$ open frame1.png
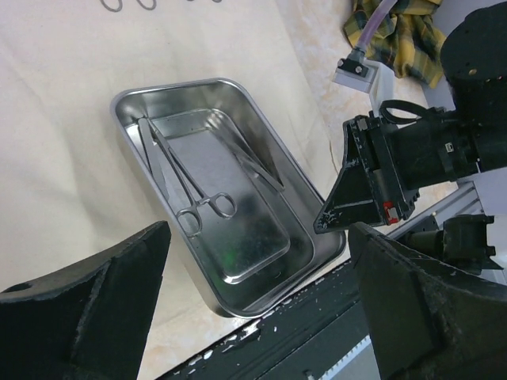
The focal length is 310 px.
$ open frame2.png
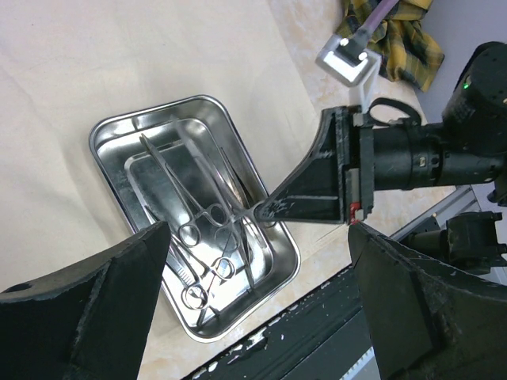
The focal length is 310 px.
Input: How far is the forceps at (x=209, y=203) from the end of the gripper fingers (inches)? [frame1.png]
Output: approximately 8.7 inches
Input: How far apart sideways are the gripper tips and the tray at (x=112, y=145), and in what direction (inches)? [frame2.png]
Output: 6.3 inches left
